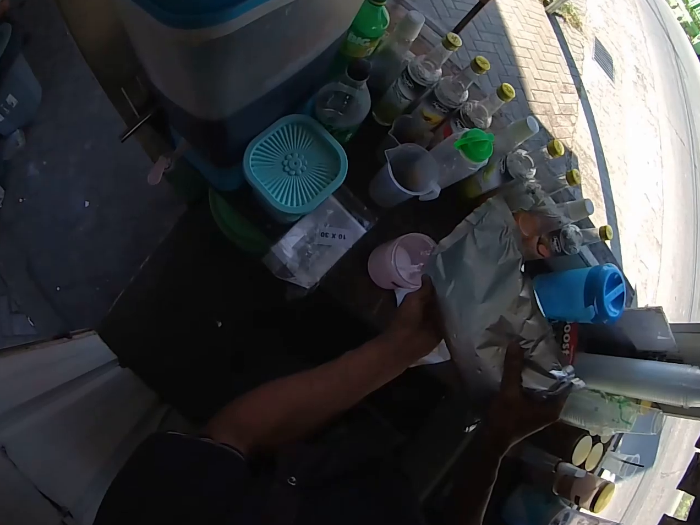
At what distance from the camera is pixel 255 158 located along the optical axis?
1.499ft

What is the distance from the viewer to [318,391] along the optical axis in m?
0.34

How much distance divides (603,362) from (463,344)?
548mm

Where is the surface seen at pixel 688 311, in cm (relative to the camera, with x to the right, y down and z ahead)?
(373.0, 61.5, 231.7)

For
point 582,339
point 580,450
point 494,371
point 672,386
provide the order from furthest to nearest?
point 582,339 > point 580,450 > point 672,386 > point 494,371

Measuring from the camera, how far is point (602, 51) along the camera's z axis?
247.9 centimetres

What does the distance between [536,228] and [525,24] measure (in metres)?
2.73

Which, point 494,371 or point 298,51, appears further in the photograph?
point 494,371

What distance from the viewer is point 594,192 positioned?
6.898 feet

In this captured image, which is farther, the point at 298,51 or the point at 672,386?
the point at 672,386

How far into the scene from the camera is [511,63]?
1966 mm

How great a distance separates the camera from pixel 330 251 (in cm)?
62.6

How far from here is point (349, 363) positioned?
0.37m

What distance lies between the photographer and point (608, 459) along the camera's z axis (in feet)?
2.03

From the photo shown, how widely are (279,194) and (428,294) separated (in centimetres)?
25.2

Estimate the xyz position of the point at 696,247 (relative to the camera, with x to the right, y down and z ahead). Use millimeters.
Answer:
(4362, -131, 2580)

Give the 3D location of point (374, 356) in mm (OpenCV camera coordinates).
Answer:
(27, 109, 382)

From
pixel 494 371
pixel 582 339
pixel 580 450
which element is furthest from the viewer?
pixel 582 339

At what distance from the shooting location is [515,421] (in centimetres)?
31.2

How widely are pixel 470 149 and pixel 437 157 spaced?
0.250ft

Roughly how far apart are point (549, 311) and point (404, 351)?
1.421 ft

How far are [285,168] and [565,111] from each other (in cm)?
266.6
